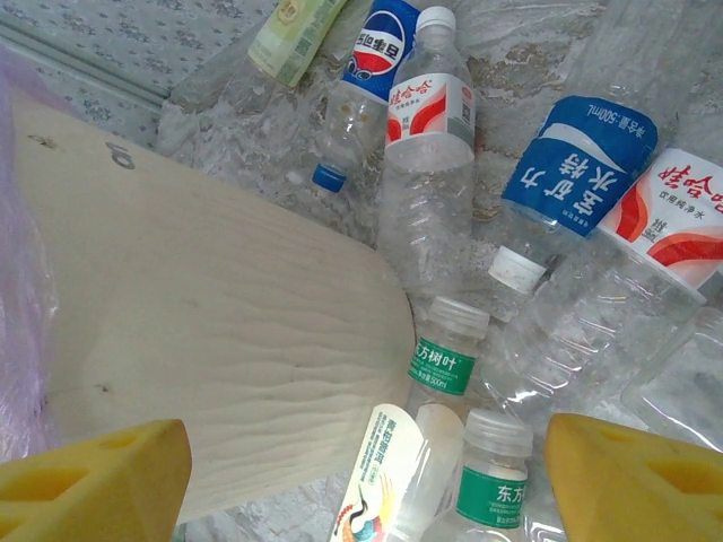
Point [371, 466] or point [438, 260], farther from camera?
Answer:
point [438, 260]
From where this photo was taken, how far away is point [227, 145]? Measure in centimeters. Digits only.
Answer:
63.5
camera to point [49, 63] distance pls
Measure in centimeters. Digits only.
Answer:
75.0
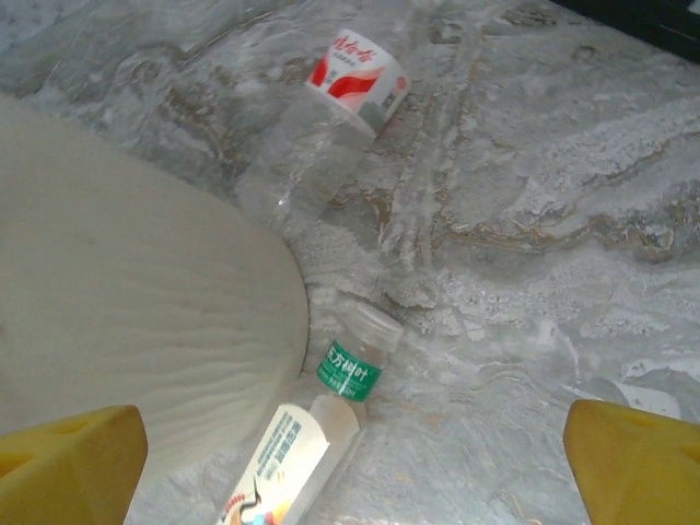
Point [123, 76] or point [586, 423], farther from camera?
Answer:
point [123, 76]
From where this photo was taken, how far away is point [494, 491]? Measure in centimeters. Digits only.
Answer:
28.1
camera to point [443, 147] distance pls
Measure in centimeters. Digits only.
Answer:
32.9
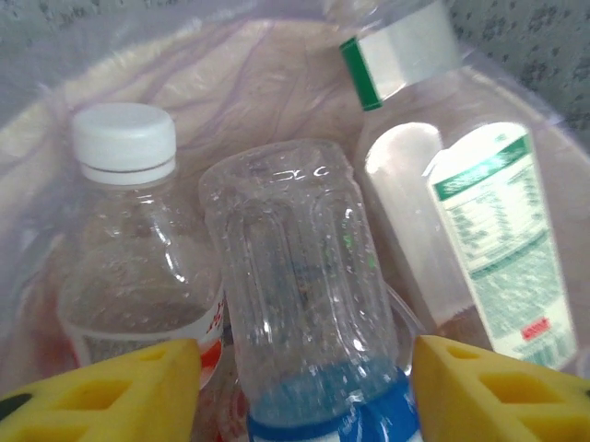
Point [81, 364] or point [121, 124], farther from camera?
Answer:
point [81, 364]
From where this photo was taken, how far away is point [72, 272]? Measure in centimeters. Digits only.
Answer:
13.1
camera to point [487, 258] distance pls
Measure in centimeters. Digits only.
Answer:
13.8
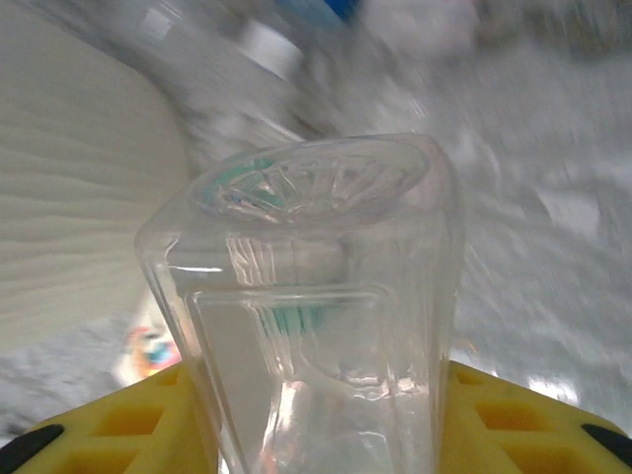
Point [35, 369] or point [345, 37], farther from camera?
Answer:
point [35, 369]
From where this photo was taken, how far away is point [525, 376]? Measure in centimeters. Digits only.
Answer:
22.9
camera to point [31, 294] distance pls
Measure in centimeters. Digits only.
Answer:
20.6
